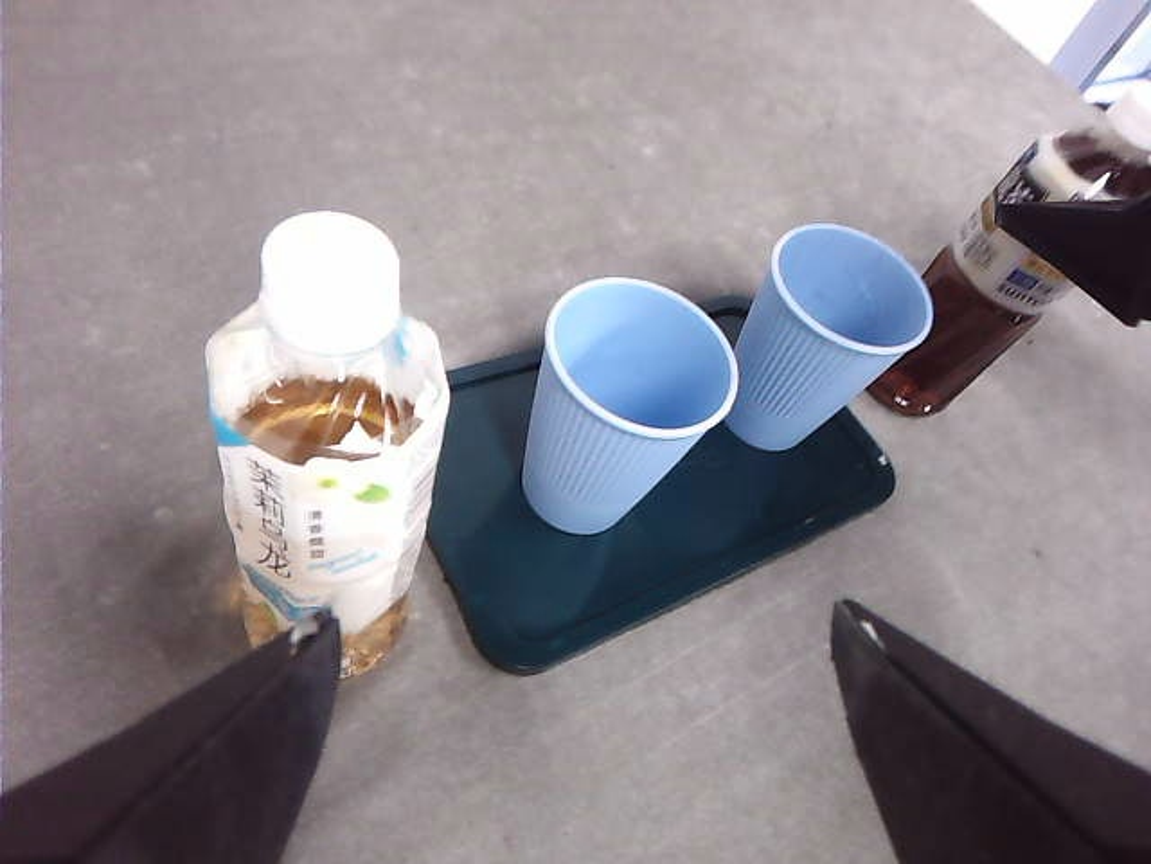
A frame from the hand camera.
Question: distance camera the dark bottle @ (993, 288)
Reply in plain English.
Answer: Judging by eye, the dark bottle @ (993, 288) is 43.9 centimetres from the camera.

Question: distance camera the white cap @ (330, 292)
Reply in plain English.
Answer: Judging by eye, the white cap @ (330, 292) is 18.8 centimetres from the camera.

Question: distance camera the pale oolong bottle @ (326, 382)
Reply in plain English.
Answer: Judging by eye, the pale oolong bottle @ (326, 382) is 20.4 centimetres from the camera.

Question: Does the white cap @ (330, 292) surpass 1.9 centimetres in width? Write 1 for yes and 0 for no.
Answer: 1

